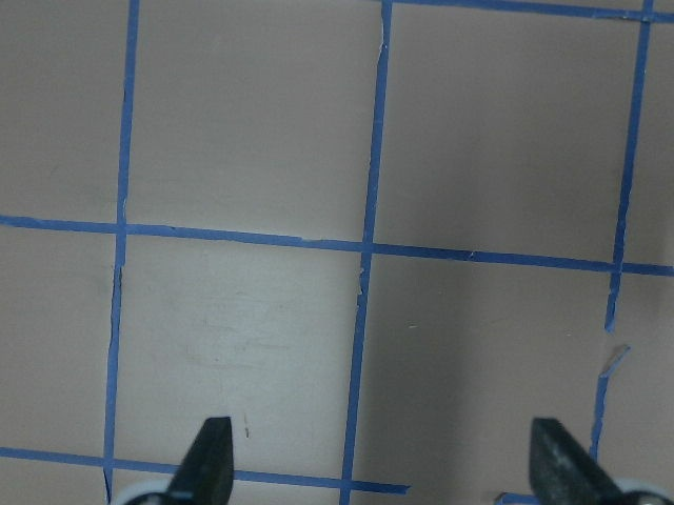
- How far is the point at (32, 301) located from the point at (351, 103)?
[a] 0.373 meters [b] 0.258 meters [c] 0.541 meters [d] 0.178 meters
- [a] 0.373 meters
- What depth would a depth sensor at the camera report for the point at (32, 301)?
[a] 0.305 meters [b] 0.489 meters
- [b] 0.489 meters
- I want to know how far the point at (568, 149) is from the camera.
[a] 0.807 meters [b] 0.466 meters [c] 2.424 meters [d] 1.399 meters
- [b] 0.466 meters
- How far does the point at (102, 417) lie from the point of view of this shot?
[a] 0.258 meters [b] 0.494 meters
- [b] 0.494 meters
- Tell me the distance from the viewpoint to the point at (351, 103).
[a] 0.758 meters [b] 0.470 meters [c] 1.223 meters [d] 0.291 meters
- [b] 0.470 meters
- Camera-to-point at (308, 280) range?
[a] 1.051 meters [b] 0.480 meters
- [b] 0.480 meters
- What is the direct line distance between the point at (132, 245) and the point at (308, 280)?
[a] 0.177 meters [b] 0.109 meters [c] 0.068 meters
- [a] 0.177 meters
